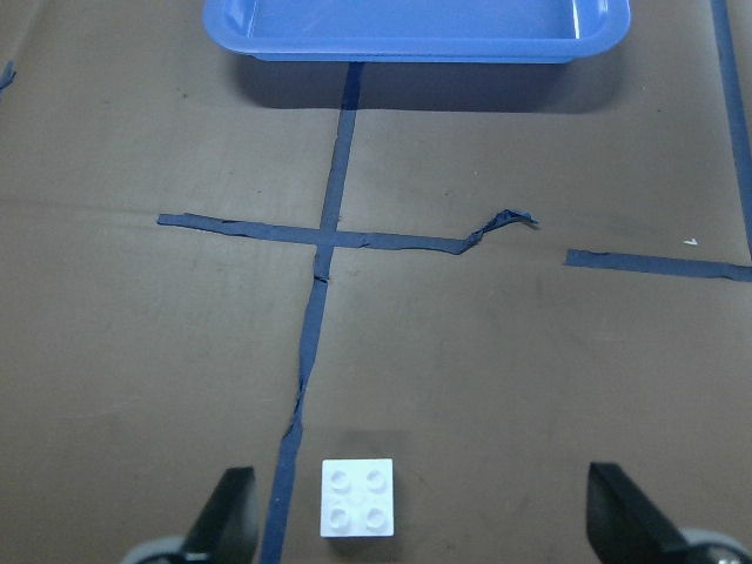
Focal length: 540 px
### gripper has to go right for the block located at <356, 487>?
No.

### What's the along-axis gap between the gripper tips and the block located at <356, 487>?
Roughly 80 mm.

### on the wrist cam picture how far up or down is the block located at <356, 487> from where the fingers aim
41 mm down.

